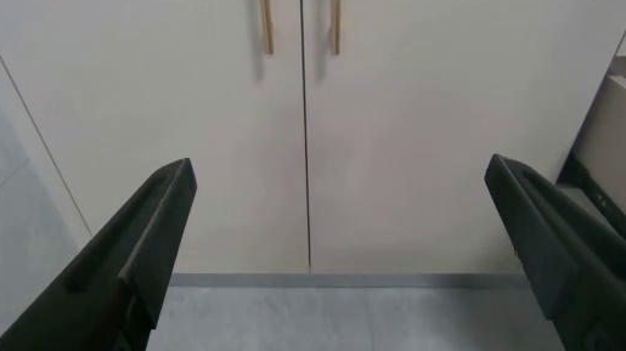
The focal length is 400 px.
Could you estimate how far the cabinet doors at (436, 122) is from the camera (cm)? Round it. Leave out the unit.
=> 57
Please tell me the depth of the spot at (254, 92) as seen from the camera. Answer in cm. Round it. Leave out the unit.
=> 54
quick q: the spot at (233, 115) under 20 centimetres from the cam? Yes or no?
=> no
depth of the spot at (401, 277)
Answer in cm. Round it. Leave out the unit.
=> 84
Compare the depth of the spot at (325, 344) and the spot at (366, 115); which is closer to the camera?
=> spot at (366, 115)
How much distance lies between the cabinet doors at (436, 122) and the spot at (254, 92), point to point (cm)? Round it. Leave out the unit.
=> 26
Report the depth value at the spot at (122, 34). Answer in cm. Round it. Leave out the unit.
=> 50
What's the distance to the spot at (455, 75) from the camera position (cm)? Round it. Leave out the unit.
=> 53
